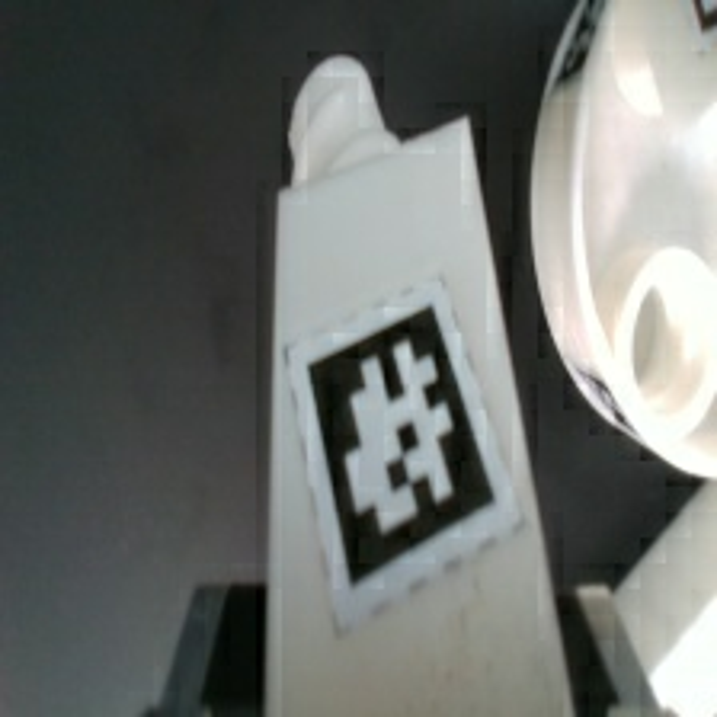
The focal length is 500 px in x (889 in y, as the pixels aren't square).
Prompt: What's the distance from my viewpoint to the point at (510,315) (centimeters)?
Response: I'd estimate 17.9 cm.

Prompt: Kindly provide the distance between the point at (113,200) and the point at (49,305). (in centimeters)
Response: Straight line: 3.0 cm.

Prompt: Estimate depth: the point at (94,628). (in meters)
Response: 0.180 m, roughly.

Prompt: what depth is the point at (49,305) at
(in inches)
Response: Close to 6.8 in.

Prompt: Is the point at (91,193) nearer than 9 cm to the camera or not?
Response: No

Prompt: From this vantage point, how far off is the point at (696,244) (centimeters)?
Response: That's 16.7 cm.

